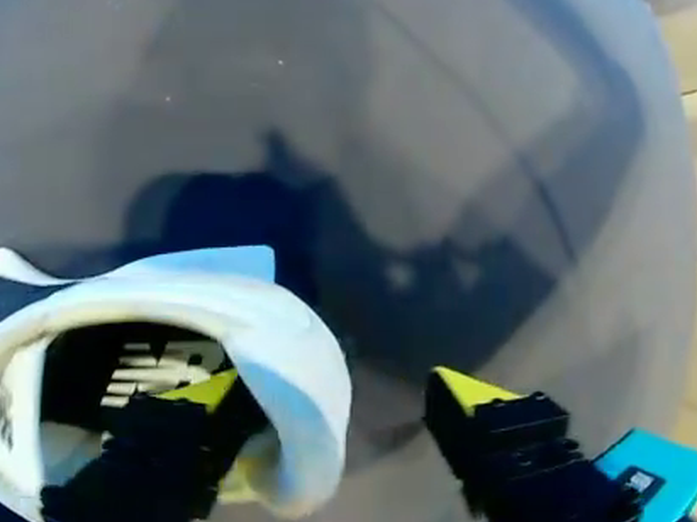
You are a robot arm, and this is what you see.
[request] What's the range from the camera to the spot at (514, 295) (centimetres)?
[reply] The z-distance from the camera to the spot at (514, 295) is 22.7 centimetres.
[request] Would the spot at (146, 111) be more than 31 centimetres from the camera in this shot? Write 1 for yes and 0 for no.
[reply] 0
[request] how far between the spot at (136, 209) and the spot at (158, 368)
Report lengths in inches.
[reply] The spot at (158, 368) lies at a distance from the spot at (136, 209) of about 3.4 inches.
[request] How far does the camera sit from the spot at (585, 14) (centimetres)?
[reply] The spot at (585, 14) sits 25.9 centimetres from the camera.
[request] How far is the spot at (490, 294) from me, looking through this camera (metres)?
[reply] From the viewpoint of this photo, the spot at (490, 294) is 0.220 metres away.
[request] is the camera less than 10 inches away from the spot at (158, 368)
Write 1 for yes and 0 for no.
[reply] 1
